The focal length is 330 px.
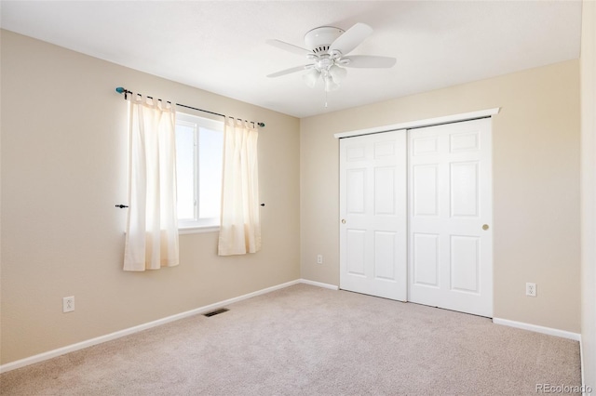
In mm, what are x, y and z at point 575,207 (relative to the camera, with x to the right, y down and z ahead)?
(2412, 85, 2846)

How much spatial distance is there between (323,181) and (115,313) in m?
2.95

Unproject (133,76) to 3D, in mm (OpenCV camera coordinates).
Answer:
(-1539, -1138, 3070)

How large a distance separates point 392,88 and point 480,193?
57.6 inches

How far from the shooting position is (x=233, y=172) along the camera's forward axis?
3875 millimetres

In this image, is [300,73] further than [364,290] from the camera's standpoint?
No

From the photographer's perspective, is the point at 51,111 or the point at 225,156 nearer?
the point at 51,111

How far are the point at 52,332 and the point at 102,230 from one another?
0.85 meters

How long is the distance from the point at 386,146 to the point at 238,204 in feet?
6.44

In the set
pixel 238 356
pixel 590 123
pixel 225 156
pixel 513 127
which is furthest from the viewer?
pixel 225 156

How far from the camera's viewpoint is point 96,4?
6.82 ft

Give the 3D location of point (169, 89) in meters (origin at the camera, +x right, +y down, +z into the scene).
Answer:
(-1.31, -1.11, 3.35)

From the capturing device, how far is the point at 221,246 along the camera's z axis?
3.78 meters

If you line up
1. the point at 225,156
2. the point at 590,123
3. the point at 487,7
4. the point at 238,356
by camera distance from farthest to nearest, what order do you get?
the point at 225,156 → the point at 238,356 → the point at 487,7 → the point at 590,123

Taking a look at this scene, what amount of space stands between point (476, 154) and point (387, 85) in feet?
3.87

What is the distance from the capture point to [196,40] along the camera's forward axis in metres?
2.54

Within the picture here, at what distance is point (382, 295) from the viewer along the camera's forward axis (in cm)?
411

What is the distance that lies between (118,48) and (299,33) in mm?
1496

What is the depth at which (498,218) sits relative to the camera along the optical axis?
325 centimetres

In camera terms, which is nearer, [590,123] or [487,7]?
[590,123]

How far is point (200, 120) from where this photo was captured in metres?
3.68

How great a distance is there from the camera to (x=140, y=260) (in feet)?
9.73

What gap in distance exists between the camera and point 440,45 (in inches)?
103
